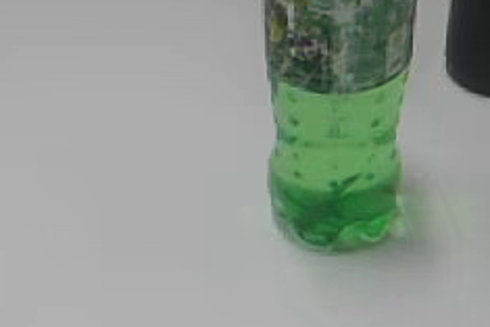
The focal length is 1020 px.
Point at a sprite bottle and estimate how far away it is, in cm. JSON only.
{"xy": [332, 69], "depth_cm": 39.8}
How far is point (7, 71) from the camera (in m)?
0.598
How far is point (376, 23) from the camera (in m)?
0.383
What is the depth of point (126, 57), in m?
0.604
